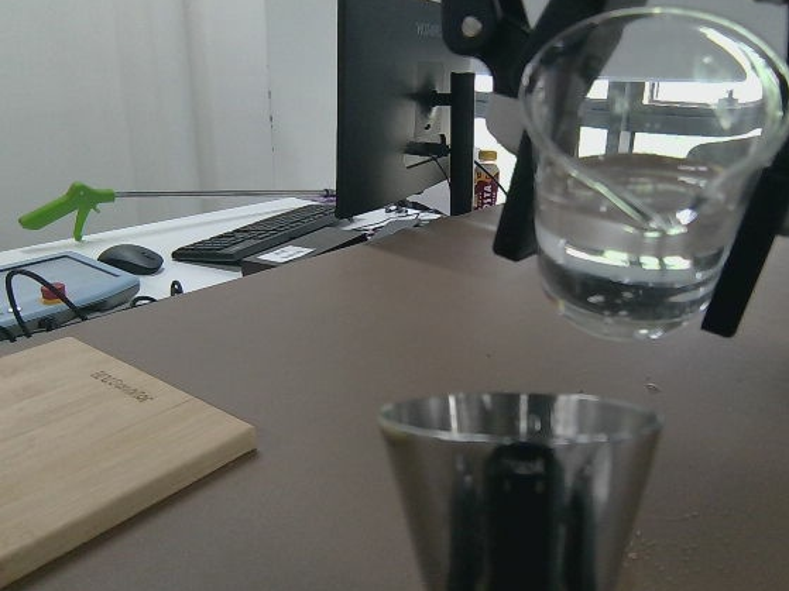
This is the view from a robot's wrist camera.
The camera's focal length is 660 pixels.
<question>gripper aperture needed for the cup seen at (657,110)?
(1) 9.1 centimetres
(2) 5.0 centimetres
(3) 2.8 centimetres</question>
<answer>2</answer>
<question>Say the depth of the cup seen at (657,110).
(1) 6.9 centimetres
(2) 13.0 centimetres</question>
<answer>2</answer>
